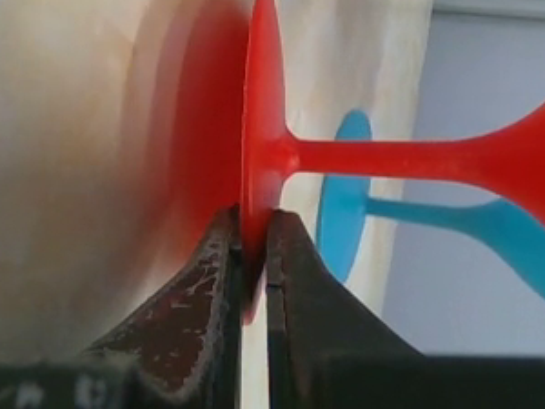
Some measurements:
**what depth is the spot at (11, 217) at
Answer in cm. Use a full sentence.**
The spot at (11, 217) is at a depth of 10.3 cm.

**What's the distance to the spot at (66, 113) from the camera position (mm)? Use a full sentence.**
Relative to the camera, the spot at (66, 113) sits at a depth of 111 mm.

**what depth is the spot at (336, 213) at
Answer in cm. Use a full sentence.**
The range from the camera to the spot at (336, 213) is 27.8 cm.

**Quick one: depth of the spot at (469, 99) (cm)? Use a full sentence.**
The range from the camera to the spot at (469, 99) is 47.9 cm.

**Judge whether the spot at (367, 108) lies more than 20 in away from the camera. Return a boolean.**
False

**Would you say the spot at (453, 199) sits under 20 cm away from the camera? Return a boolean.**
False

